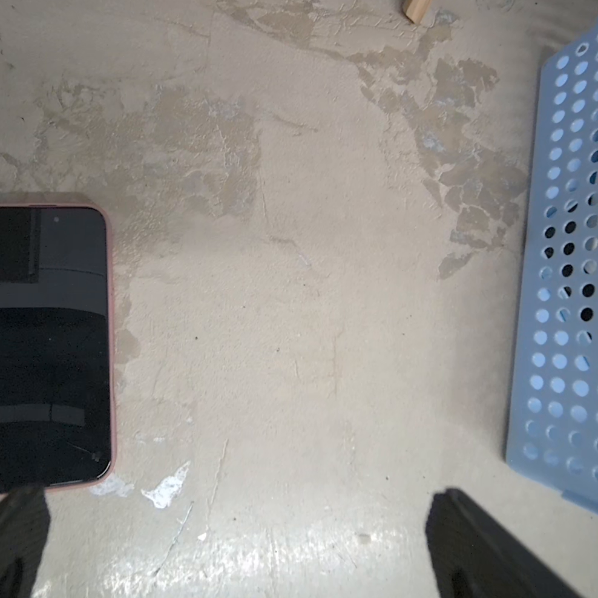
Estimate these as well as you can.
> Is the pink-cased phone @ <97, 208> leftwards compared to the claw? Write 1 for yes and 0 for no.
1
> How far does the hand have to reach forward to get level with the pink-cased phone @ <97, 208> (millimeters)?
Approx. 168 mm
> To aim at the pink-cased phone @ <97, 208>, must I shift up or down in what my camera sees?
Up
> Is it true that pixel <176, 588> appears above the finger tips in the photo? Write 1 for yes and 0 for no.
0
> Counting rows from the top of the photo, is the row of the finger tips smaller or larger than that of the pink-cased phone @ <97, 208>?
Larger
